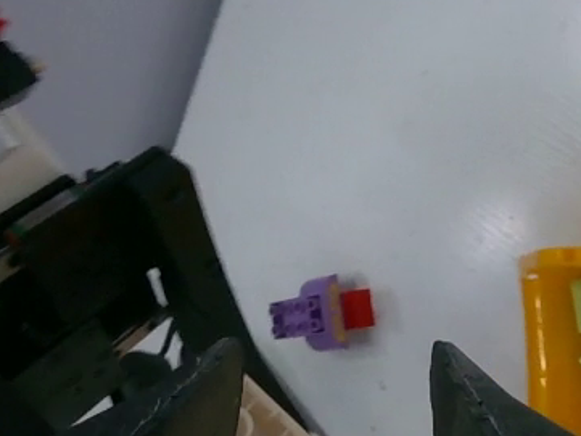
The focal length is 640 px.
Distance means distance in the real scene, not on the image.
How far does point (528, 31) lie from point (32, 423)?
0.375m

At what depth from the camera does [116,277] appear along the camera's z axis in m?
0.243

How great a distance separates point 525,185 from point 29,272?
12.57 inches

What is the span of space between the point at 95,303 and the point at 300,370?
0.373m

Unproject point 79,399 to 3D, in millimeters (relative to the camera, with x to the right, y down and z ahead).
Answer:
(-86, 74, 261)

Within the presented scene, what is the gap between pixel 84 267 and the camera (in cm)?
23.0

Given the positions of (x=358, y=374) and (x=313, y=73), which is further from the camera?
(x=313, y=73)

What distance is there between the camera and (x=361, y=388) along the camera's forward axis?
52.8 centimetres

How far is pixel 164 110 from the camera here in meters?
0.779

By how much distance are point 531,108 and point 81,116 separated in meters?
0.501

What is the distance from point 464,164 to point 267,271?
24.3 cm

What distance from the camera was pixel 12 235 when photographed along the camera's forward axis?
209 mm

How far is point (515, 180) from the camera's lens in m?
0.423

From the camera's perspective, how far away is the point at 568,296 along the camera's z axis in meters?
0.367

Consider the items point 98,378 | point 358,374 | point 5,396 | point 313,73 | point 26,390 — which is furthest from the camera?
point 313,73

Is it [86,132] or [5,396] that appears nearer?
[5,396]

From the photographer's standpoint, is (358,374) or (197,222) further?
(358,374)

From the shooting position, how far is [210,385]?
117 millimetres

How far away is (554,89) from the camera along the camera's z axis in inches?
15.94

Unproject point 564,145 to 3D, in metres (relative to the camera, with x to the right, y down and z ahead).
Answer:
(0.177, -0.047, 0.398)

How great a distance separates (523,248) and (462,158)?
8.2 cm

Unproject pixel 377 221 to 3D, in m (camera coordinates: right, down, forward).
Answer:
(0.072, 0.003, 0.519)

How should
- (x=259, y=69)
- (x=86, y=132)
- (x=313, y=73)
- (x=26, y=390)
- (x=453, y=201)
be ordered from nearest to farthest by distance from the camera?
(x=26, y=390) → (x=453, y=201) → (x=313, y=73) → (x=259, y=69) → (x=86, y=132)
